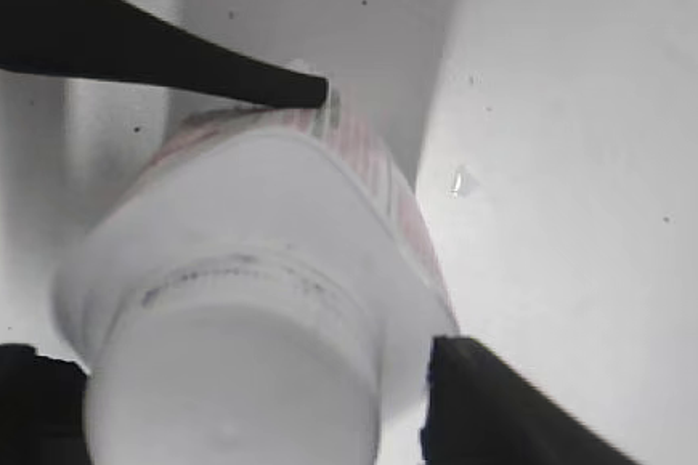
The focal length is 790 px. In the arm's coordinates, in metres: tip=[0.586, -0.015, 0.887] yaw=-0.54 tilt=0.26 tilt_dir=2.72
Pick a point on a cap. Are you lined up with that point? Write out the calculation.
Cap: pixel (231, 432)
Where the gripper would land: (235, 398)
Gap right in the image ~ 0.003 m
Gap up in the image ~ 0.005 m, after correcting for the viewing angle (in raw pixels, the point is below the landing spot)
Image right, in the arm's axes = (cos(yaw), sin(yaw)) = (cos(-0.54), sin(-0.54)) = (0.858, -0.514)
Image up, in the arm's axes = (-sin(yaw), cos(yaw)) = (0.514, 0.858)
Move = gap right * image right + gap up * image up = 0.003 * (0.858, -0.514) + 0.005 * (0.514, 0.858) = (0.005, 0.003) m
New position = tip + move = (0.586, -0.015) + (0.005, 0.003) = (0.591, -0.012) m
Length of the move = sqrt(0.005**2 + 0.003**2) = 0.006 m
Lined up (within 0.02 m)? 0.006 < 0.02, so yes
